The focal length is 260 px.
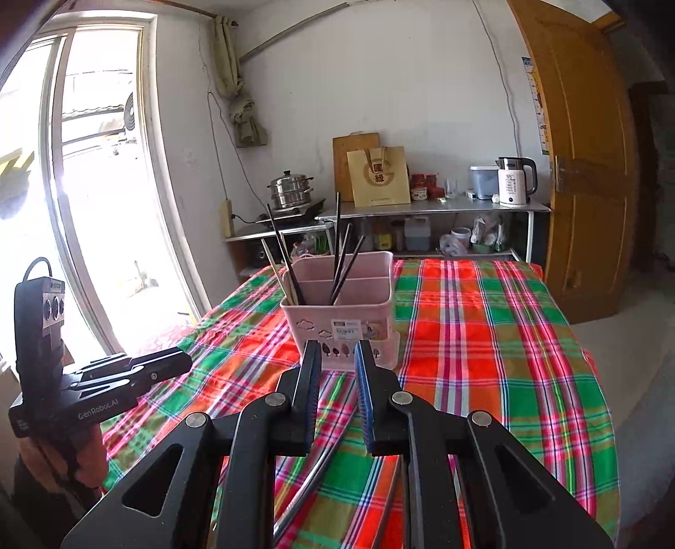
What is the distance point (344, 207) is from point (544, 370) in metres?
1.36

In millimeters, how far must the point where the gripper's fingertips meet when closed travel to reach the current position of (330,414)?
203

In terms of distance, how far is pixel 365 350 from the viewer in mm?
111

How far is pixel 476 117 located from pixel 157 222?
1.99 meters

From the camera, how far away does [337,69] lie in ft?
4.15

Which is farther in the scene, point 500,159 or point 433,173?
point 433,173

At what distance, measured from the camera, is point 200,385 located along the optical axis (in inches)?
14.23

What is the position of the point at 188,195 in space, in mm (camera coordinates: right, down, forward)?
(-839, -501, 1249)

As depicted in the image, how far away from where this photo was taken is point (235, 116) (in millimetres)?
1423

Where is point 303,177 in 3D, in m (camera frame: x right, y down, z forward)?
(-0.193, -0.628, 1.445)

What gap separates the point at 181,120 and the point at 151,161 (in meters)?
0.30

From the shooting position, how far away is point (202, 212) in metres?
1.35

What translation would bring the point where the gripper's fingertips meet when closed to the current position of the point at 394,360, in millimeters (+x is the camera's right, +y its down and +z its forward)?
(81, 70, 215)

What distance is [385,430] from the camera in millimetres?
68

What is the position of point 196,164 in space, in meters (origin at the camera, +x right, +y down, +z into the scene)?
(-0.821, -0.702, 1.257)

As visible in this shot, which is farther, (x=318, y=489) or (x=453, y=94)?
(x=453, y=94)

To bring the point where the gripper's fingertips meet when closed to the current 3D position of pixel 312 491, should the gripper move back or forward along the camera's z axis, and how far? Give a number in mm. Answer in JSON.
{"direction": "forward", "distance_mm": 70}

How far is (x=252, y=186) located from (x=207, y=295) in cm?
83.3

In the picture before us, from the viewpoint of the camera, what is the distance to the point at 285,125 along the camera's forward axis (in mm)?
1548

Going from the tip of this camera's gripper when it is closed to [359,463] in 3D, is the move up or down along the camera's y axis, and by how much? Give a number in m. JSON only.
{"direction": "down", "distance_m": 0.150}

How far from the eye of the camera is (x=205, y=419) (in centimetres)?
6.5

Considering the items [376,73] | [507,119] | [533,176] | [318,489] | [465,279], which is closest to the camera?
[318,489]

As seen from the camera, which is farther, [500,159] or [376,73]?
[376,73]

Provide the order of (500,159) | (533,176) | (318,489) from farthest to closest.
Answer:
(500,159), (533,176), (318,489)

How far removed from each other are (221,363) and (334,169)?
148.3 centimetres

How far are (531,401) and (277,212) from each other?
1.46 meters

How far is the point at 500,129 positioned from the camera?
1.12 metres
